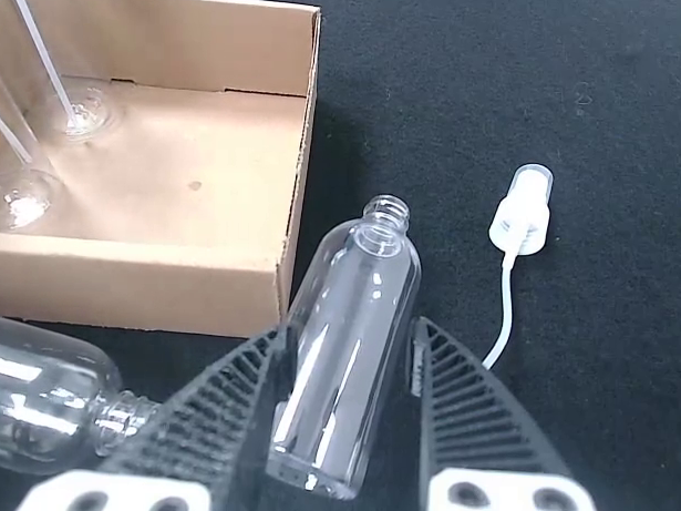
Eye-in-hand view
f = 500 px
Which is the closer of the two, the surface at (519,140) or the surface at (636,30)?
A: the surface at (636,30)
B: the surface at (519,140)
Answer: B
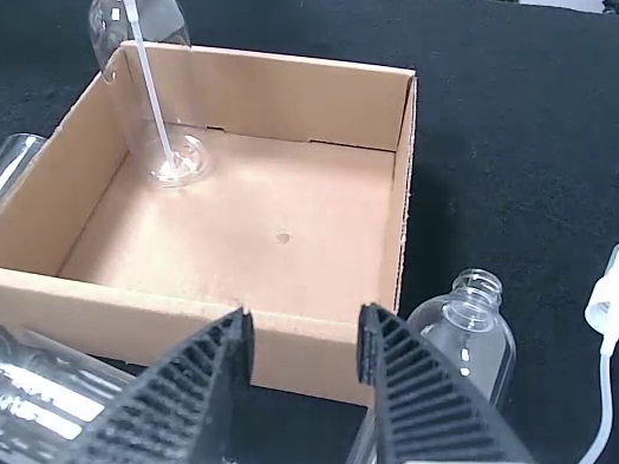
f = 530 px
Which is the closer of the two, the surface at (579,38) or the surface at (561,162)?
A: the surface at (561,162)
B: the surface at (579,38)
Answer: A
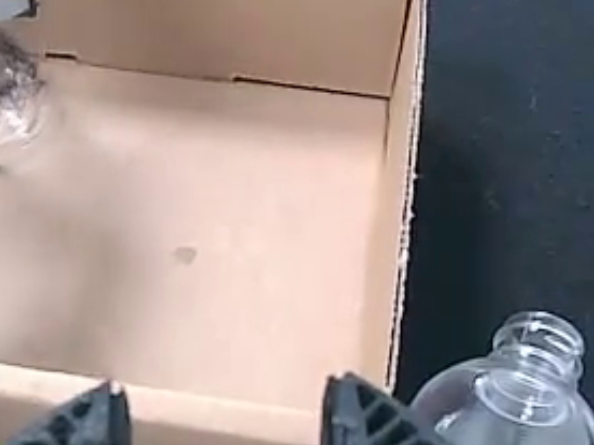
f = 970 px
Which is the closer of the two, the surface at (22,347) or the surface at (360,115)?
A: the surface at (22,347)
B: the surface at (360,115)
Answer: A
